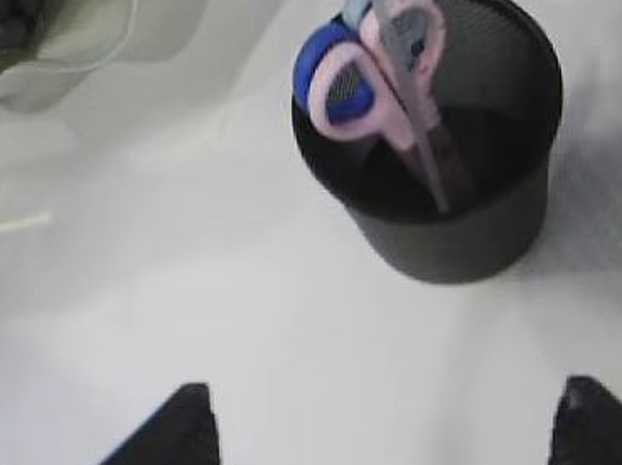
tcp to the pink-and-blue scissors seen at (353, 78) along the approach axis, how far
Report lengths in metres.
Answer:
Close to 0.149 metres.
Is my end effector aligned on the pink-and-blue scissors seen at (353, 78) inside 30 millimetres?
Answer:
yep
